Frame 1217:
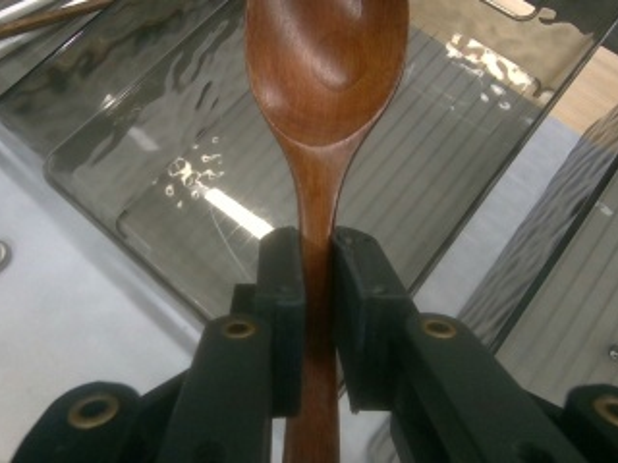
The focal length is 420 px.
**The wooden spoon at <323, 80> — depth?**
~82 mm

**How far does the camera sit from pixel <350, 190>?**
~257 mm

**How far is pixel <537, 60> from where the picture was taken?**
~279 mm

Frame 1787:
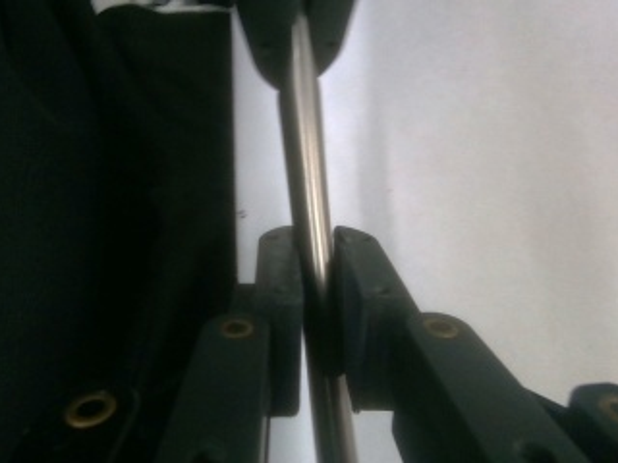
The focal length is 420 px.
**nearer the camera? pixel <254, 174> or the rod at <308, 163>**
the rod at <308, 163>

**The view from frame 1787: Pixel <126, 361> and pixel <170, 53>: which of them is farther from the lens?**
pixel <170, 53>

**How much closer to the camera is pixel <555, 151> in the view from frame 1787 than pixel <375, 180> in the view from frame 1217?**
94 mm

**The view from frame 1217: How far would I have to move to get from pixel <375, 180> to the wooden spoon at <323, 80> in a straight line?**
~183 mm

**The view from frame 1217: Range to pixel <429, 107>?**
~280 mm

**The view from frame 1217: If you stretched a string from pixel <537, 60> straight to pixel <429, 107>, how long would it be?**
~74 mm

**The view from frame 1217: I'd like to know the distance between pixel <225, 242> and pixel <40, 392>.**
~127 mm

